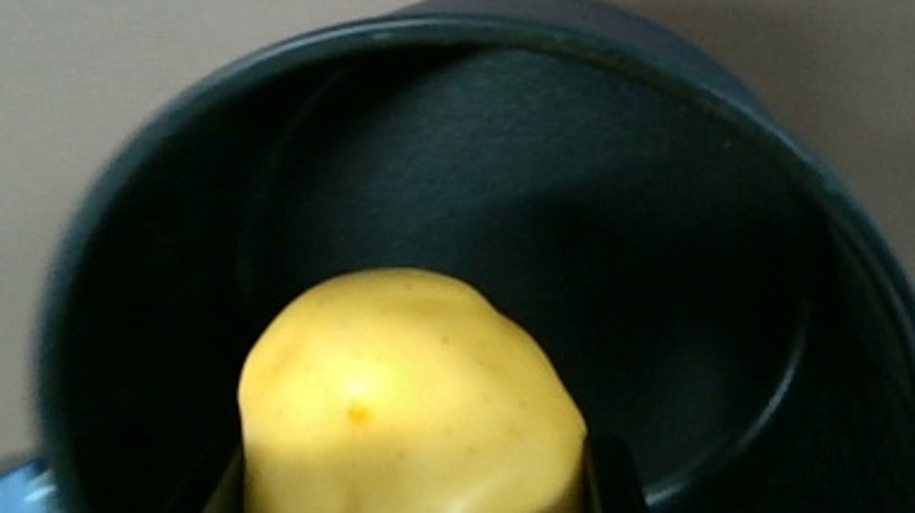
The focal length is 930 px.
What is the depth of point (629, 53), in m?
0.15
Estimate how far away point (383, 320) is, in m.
0.15
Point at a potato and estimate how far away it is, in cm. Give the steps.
Location: (412, 423)
Opposite edges: (247, 492), (579, 492)
Span in pixels = 579 - 247 = 332 px
Actual span ≈ 5.2 cm
Distance = focal length × actual span / span in pixels = 930 × 5.2 / 332 = 14.6 cm
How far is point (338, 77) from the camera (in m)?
0.23
